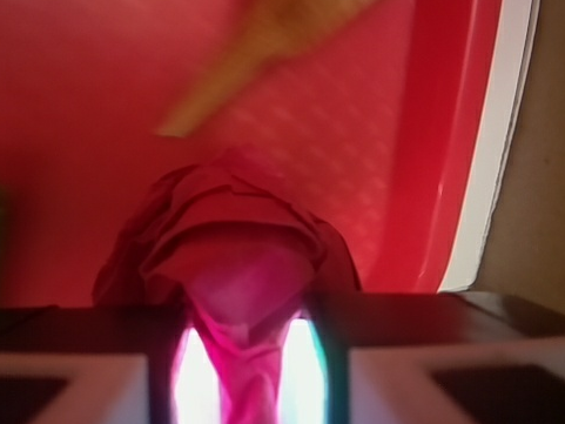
Distance of the spot at pixel (76, 296) from camera < 0.08 m? -> No
Please compute the straight-line distance between the spot at pixel (27, 189) and the spot at pixel (398, 55). In m, please. Round it. -> Around 0.11 m
Distance of the spot at pixel (107, 138) from the lens? In m, please. Round it. -> Around 0.09 m
Please report the distance between the lens and the spot at pixel (408, 74). In m, please. Round it. -> Around 0.12 m
